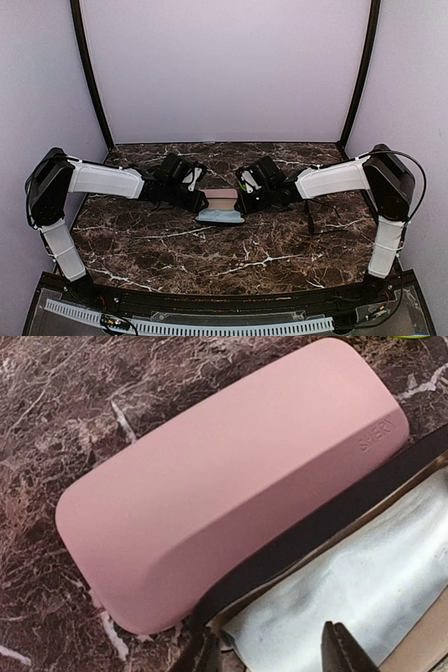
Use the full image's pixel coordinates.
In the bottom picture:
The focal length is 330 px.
Looking down the gripper's axis, how far ahead of the tips is the open pink case at pixel x=226, y=484? A rough figure will do.

2 inches.

End effector frame, image vertical: up or down toward the open pink case at pixel x=226, y=484?

Up.

Figure out whether the open pink case at pixel x=226, y=484 lies left or right of the hand.

Left.

